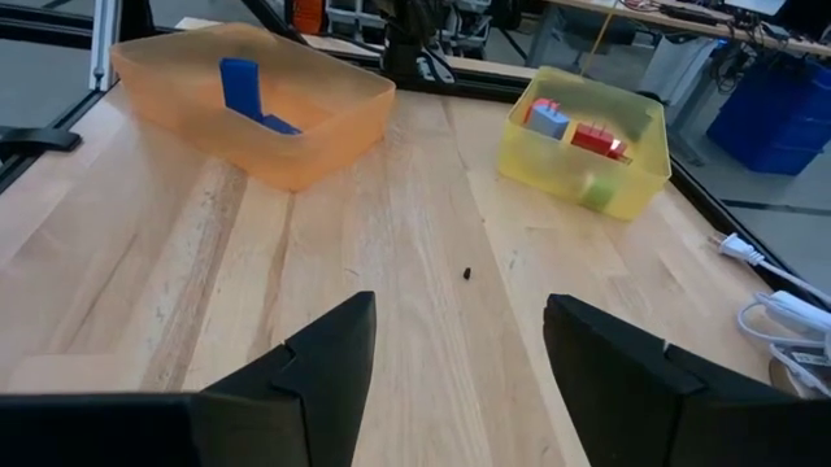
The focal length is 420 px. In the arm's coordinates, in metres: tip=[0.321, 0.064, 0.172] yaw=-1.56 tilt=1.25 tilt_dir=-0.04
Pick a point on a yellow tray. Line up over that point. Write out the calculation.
Yellow tray: pixel (607, 186)
Spot straight below the gripper: below the image
Offset right in the image: about 0.219 m
Offset up in the image: about 0.320 m
Image right, in the arm's axes = (cos(yaw), sin(yaw)) = (cos(-1.56), sin(-1.56)) = (0.011, -1.000)
Image up, in the arm's axes = (-sin(yaw), cos(yaw)) = (1.000, 0.011)
Move = offset right * image right + offset up * image up = 0.219 * (0.011, -1.000) + 0.320 * (1.000, 0.011) = (0.322, -0.215) m
Goal = tip + move = (0.321, 0.064) + (0.322, -0.215) = (0.643, -0.151) m
Length of the move = sqrt(0.322^2 + (-0.215)^2) = 0.387 m
Lined up before the move (within 0.02 m)? 0.387 >= 0.02, so no
